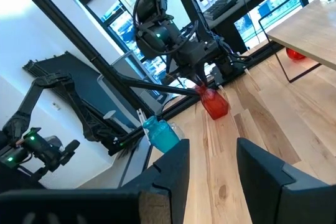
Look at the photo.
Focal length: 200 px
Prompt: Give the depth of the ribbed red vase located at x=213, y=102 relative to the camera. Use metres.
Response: Maybe 0.583 metres.

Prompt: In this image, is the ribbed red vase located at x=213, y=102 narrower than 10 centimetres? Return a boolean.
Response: true

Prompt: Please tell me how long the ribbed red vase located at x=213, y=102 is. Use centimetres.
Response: Somewhere around 11.1 centimetres.

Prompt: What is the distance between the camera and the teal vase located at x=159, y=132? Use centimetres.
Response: Approximately 54.3 centimetres.

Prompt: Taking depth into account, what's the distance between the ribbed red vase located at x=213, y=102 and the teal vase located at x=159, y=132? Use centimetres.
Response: About 17.5 centimetres apart.

